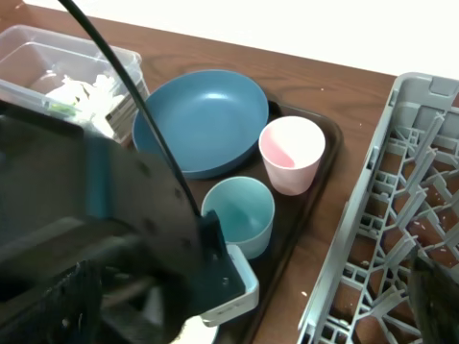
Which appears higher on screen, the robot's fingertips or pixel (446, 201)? Pixel (446, 201)
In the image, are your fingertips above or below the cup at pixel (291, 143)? Below
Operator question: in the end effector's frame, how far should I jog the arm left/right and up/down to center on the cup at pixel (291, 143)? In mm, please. 52 millimeters to the right, 60 millimeters down
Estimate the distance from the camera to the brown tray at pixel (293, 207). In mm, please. About 404 millimeters
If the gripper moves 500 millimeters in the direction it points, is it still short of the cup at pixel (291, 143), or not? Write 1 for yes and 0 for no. 0
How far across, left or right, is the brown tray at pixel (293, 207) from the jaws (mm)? 56 millimeters to the right
